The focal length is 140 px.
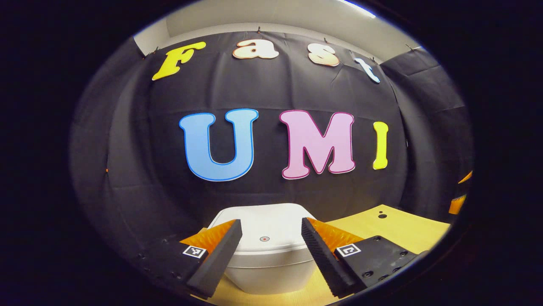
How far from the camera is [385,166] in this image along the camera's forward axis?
596 mm

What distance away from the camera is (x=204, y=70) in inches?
17.88

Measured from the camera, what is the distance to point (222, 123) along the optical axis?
1.609 ft

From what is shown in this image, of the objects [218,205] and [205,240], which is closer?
[205,240]

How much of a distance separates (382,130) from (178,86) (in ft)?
3.646

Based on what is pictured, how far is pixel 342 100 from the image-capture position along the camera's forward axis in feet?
1.794

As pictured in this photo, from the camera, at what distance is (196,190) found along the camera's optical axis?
0.512 metres

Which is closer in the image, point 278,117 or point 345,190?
point 278,117

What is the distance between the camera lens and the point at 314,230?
4.27 inches

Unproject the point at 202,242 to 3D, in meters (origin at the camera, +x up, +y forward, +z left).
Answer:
(-0.082, 0.081, 0.058)

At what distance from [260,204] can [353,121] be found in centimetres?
62.0

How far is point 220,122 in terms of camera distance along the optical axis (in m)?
0.489

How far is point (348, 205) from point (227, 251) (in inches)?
28.08

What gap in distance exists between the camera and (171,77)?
0.424 metres

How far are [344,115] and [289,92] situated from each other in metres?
0.283

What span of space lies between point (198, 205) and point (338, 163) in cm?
67.9

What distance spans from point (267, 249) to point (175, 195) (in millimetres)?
574

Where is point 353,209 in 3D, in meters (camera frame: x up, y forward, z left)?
(-0.335, 0.610, -0.460)

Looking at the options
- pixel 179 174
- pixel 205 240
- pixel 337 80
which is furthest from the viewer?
pixel 337 80

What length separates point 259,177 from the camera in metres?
0.537

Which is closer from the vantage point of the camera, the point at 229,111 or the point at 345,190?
the point at 229,111

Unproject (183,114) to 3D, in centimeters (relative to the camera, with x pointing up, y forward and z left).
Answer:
(20.2, 45.8, 37.3)

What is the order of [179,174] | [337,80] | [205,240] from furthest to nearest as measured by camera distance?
[337,80] > [179,174] > [205,240]
